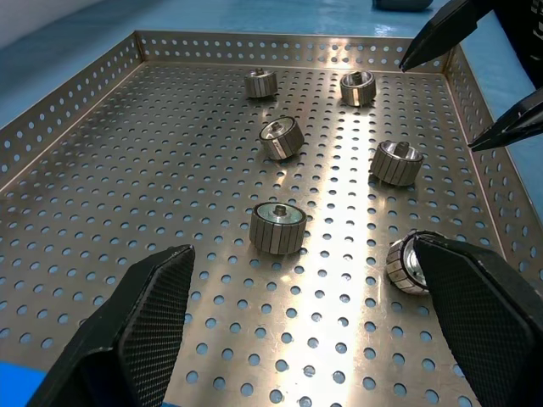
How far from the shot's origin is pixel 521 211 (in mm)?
207

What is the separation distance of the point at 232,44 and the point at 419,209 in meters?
0.310

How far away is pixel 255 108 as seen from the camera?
349 millimetres

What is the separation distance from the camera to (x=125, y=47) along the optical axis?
417 millimetres

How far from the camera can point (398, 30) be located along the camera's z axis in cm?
47.9

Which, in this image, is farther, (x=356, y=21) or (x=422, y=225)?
(x=356, y=21)

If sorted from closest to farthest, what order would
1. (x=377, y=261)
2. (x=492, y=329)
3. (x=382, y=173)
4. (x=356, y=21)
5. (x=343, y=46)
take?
1. (x=492, y=329)
2. (x=377, y=261)
3. (x=382, y=173)
4. (x=343, y=46)
5. (x=356, y=21)

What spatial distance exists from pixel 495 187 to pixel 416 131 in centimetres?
9.3

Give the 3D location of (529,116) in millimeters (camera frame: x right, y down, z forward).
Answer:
(115, -40, 148)

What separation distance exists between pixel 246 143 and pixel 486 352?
26.1 centimetres

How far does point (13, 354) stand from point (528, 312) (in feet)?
0.782

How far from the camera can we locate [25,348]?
0.615ft

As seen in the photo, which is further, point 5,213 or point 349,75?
point 349,75

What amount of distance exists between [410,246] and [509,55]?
14.33 inches

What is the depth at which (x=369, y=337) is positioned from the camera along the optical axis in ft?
0.594

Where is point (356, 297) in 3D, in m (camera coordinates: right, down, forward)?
(0.050, 0.055, 0.198)

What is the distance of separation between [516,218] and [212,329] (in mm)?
200

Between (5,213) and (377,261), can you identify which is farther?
(5,213)

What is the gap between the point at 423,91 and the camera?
0.356 meters

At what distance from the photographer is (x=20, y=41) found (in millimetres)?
527

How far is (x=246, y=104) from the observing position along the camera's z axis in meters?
0.355

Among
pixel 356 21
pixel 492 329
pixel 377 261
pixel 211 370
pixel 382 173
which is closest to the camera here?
pixel 492 329

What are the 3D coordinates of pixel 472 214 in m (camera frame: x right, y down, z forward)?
(0.143, 0.007, 0.237)
